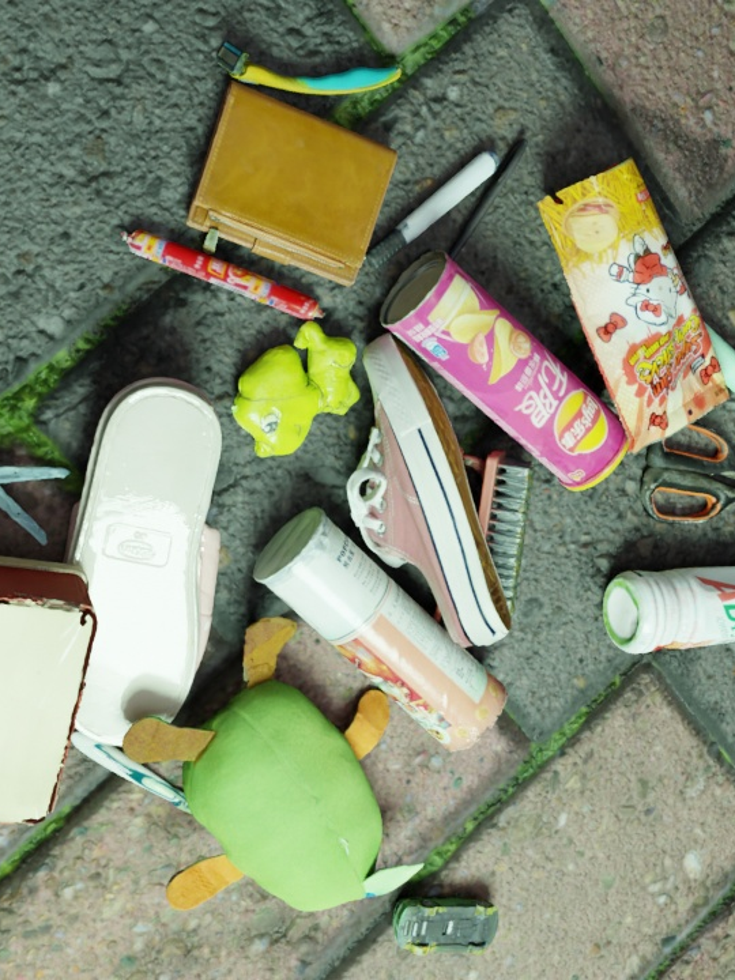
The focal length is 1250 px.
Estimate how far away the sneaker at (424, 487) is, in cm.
91.7
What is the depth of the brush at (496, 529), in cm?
97.6
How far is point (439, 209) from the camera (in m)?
0.93
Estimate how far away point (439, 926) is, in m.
1.01
